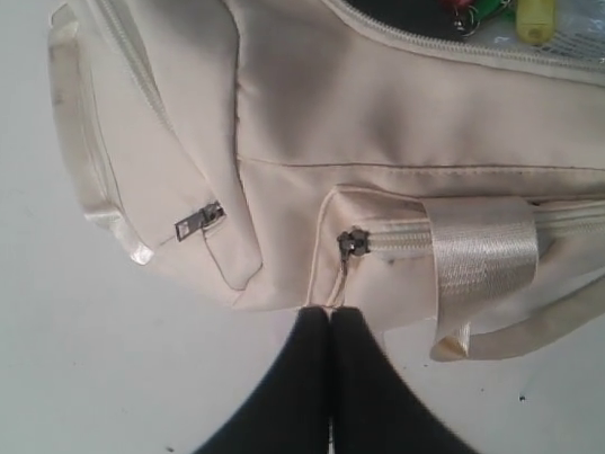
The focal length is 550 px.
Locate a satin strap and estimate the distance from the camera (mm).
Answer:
(481,255), 203 mm

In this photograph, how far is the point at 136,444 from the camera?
345 millimetres

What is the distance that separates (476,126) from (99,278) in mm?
269

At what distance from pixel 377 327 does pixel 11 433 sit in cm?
24.4

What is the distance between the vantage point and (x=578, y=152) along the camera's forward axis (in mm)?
202

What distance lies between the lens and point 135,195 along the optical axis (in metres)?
0.335

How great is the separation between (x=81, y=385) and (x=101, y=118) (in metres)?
0.167

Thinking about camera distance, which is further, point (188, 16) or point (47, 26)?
point (47, 26)

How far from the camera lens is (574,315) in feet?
1.150

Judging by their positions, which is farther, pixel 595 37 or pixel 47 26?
pixel 47 26

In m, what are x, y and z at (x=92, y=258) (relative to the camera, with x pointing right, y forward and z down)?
(-0.140, 0.379, 0.021)

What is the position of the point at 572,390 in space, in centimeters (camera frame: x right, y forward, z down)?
(16.3, 33.7, 9.8)

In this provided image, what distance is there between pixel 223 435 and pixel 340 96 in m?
0.159

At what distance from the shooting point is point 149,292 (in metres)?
0.372

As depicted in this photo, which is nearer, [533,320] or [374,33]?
[374,33]

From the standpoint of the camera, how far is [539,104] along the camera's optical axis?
198 millimetres

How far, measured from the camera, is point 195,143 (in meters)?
0.203

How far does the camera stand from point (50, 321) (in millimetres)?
368
